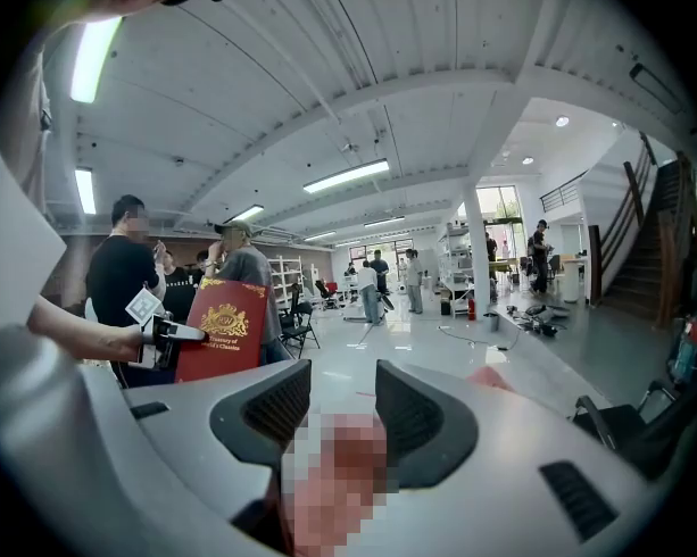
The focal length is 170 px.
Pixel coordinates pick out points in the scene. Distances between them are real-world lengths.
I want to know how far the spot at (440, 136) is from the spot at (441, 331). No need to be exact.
3.1 meters

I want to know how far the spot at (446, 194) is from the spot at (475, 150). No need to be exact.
2.0 meters

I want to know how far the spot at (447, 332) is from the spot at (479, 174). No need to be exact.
2.8 meters

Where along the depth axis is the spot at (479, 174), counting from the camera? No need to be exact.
2.2 meters

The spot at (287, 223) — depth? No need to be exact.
4.6 meters

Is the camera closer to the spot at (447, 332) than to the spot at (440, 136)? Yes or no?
no

